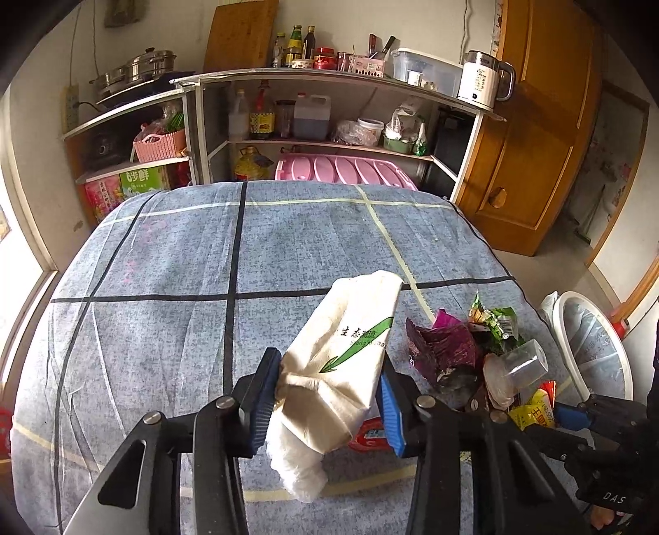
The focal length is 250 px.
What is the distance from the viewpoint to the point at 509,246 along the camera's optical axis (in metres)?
1.24

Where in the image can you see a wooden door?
[536, 144]

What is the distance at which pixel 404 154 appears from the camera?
3.381 ft

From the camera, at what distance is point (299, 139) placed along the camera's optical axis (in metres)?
0.99

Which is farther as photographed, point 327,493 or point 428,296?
point 428,296

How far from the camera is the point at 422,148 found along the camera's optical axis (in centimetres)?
102.5

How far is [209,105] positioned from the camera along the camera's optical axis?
0.69 m

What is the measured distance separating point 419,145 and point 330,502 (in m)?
1.28

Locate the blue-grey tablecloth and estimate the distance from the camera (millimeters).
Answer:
(165, 288), 200 millimeters

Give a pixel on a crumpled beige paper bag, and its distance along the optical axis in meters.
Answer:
[350,329], 0.128 meters

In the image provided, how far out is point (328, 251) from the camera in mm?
257

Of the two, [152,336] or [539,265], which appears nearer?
[152,336]

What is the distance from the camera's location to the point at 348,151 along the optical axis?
3.481ft

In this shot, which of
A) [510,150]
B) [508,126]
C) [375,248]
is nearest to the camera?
[375,248]

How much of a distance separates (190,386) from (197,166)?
2.932 ft

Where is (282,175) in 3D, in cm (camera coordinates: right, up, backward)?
(-16.0, 40.5, -84.0)

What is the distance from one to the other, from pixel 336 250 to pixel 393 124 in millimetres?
984

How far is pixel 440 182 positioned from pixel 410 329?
115.8cm

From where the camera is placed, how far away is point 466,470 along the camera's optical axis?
0.386 ft

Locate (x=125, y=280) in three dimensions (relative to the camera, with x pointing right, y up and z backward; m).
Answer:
(-0.208, 0.008, -0.201)
